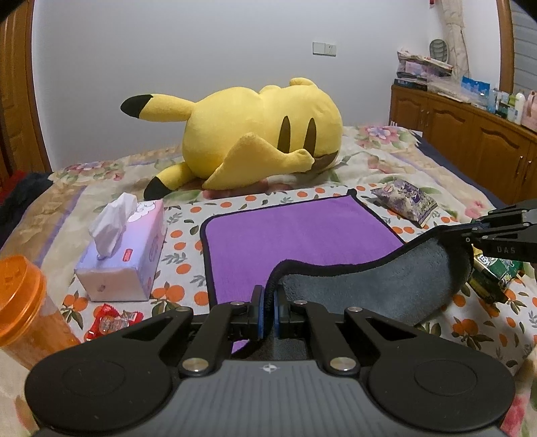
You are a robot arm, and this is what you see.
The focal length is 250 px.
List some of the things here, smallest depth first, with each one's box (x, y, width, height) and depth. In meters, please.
red candy wrapper: [85, 304, 58, 37]; 0.225 m
tissue box: [75, 200, 91, 102]; 0.246 m
purple snack package: [371, 178, 67, 49]; 0.430 m
yellow plush toy: [121, 78, 221, 122]; 0.485 m
wooden cabinet: [424, 100, 50, 70]; 1.172 m
light switch: [312, 42, 14, 13]; 1.321 m
light switch: [325, 43, 11, 13]; 1.336 m
wooden cabinet: [390, 89, 37, 42]; 1.469 m

